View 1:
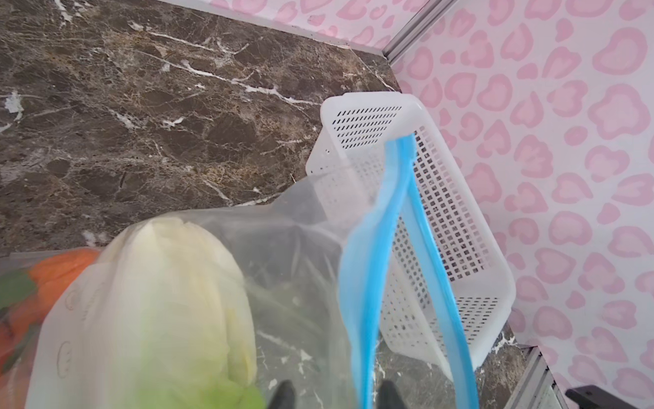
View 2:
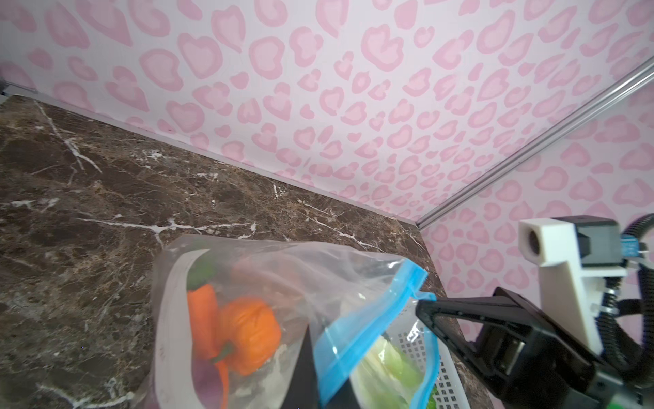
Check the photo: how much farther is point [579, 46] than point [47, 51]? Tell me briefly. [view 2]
Point [579, 46] sits 0.135 metres further back.
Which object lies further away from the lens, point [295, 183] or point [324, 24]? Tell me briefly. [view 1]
Looks like point [324, 24].
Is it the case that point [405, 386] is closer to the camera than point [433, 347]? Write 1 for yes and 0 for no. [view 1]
0
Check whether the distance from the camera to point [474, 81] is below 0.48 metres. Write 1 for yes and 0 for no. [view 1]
0
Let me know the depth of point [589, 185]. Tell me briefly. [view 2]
About 0.609 metres from the camera.
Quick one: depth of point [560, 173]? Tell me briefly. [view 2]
I'd say 0.657 metres.
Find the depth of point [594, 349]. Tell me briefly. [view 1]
I'd estimate 0.662 metres.
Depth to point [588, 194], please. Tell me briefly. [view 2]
Roughly 0.607 metres.
